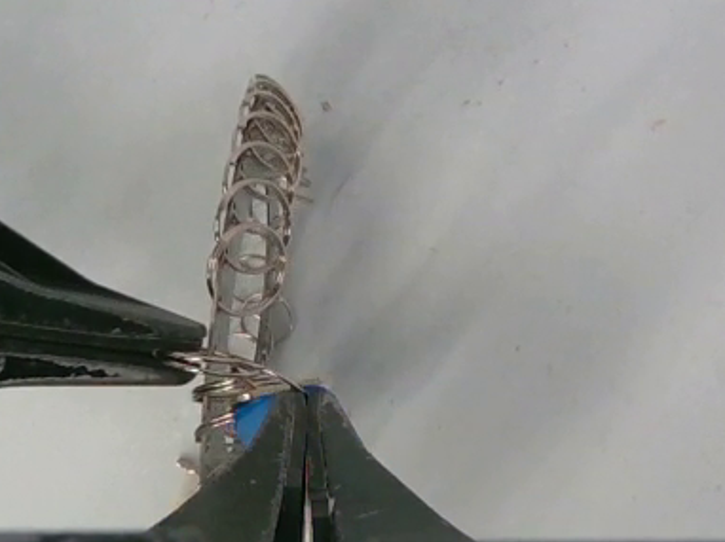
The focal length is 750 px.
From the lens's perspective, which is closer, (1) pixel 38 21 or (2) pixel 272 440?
(2) pixel 272 440

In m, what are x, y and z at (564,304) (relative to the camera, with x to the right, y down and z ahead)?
(0.080, 0.014, 0.301)

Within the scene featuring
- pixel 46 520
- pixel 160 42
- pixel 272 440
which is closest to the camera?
pixel 272 440

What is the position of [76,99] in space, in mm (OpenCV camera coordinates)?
(-124, -74, 319)

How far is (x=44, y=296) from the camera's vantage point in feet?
0.446

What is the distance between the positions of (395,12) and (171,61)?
0.097 metres

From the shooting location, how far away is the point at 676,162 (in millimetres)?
306

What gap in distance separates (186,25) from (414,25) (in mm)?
97

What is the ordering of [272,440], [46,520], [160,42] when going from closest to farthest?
[272,440] < [46,520] < [160,42]

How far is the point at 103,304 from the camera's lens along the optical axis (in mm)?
146

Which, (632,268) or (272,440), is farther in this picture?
(632,268)

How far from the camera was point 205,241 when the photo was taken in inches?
12.14

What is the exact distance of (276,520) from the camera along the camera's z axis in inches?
3.20

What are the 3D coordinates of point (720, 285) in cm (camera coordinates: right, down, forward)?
(14.0, 0.6, 29.9)

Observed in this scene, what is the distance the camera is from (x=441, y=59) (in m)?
0.315

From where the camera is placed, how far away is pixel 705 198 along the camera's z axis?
30.4 cm

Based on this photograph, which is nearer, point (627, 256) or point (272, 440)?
point (272, 440)

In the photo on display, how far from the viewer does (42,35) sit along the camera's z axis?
323mm

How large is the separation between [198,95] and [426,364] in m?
0.148

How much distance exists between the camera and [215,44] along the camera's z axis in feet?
1.048

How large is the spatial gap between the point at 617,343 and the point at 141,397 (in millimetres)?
194

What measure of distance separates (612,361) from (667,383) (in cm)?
2.3
